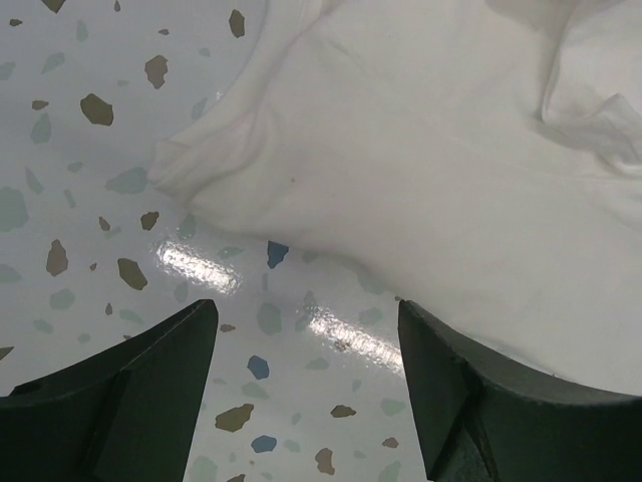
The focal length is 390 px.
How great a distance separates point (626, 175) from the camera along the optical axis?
23.0 centimetres

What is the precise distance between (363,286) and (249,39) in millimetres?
151

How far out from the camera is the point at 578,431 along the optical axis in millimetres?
46

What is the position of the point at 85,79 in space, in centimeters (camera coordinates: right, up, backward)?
(-13.1, 8.9, -20.9)

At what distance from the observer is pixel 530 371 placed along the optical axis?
0.272 feet

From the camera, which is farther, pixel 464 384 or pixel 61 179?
pixel 61 179

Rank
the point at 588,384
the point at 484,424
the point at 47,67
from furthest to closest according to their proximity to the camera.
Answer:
the point at 588,384 → the point at 47,67 → the point at 484,424

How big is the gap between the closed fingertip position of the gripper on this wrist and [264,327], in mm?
93

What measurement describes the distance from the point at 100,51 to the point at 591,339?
33.3 cm

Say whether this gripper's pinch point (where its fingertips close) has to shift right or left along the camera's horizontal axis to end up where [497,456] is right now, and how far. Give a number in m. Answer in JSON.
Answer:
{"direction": "right", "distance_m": 0.037}

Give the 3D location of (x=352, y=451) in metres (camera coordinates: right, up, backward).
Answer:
(0.016, -0.132, -0.248)

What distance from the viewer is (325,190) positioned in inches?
8.78

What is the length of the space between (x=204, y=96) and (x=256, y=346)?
5.74 inches

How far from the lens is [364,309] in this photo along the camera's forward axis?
23.4cm

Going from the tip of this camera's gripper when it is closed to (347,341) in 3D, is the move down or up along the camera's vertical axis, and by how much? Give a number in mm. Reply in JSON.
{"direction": "down", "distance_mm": 35}

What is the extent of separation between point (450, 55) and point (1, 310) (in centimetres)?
29.5

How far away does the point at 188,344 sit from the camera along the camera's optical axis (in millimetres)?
116

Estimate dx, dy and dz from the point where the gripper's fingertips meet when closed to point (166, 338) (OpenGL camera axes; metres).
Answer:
(-0.034, 0.000, 0.047)

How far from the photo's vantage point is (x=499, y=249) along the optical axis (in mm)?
233

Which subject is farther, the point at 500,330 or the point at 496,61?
the point at 500,330

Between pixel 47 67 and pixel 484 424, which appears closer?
pixel 484 424

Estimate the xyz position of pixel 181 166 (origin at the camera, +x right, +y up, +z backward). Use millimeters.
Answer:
(-82, 43, -217)

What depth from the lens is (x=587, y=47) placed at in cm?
21.8

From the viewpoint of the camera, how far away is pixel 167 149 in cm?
21.6

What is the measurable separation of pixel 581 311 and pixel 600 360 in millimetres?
37

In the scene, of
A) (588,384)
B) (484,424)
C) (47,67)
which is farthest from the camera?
(588,384)
